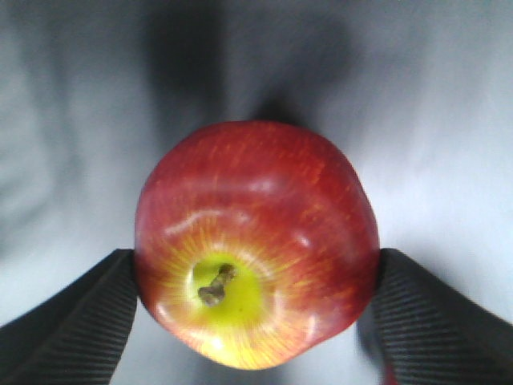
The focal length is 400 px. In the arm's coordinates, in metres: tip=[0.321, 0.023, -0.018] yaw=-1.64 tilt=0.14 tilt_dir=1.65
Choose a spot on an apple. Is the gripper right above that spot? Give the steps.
Apple: at (255, 260)
Spot straight below the gripper: (253, 280)
Error right in the image ~ 0.001 m
Error up in the image ~ 0.015 m
Image right, in the arm's axes = (cos(yaw), sin(yaw)) = (cos(-1.64), sin(-1.64)) = (-0.069, -0.998)
Image up, in the arm's axes = (-sin(yaw), cos(yaw)) = (0.998, -0.069)
Move = error right * image right + error up * image up = 0.001 * (-0.069, -0.998) + 0.015 * (0.998, -0.069) = (0.015, -0.002) m
New position = tip + move = (0.321, 0.023) + (0.015, -0.002) = (0.336, 0.021) m
Length of the move = sqrt(0.015**2 + (-0.002)**2) = 0.015 m
Lined up (within 0.02 m)? 0.015 < 0.02, so yes
